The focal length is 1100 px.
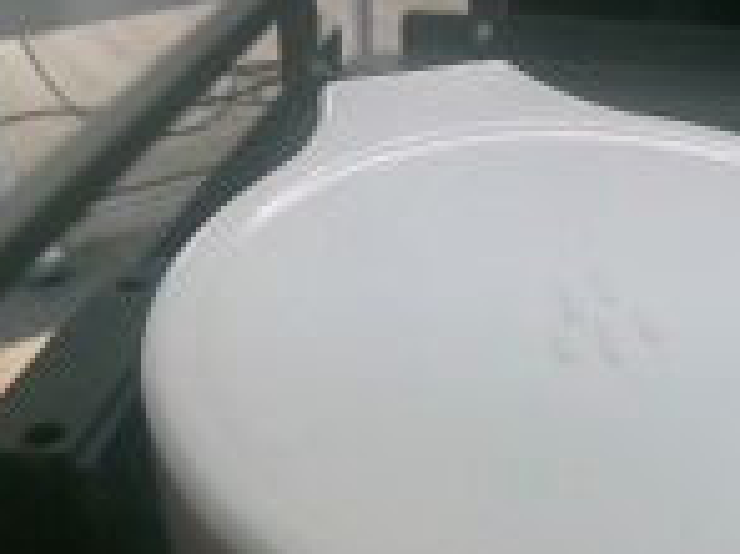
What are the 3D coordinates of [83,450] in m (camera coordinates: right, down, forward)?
(-0.018, 0.011, 0.073)

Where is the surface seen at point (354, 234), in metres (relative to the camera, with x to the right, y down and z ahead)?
(-0.001, -0.003, 0.083)

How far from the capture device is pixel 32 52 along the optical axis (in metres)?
2.557

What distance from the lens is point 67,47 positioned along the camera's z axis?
262.7cm

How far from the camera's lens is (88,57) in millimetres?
2566

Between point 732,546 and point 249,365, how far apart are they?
3.2cm

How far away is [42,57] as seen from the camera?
2560 mm

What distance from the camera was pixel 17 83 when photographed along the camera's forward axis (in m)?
2.451

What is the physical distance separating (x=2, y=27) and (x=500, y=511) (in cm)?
208.2

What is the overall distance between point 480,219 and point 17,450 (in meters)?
0.037

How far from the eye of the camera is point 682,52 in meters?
0.411

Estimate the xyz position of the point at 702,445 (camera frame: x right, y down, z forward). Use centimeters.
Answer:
(2.0, 1.0, 6.6)

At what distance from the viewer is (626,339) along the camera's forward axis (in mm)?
74

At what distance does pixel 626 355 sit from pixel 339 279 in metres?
0.021

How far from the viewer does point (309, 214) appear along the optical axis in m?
0.085

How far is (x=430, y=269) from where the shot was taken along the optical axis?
0.263ft
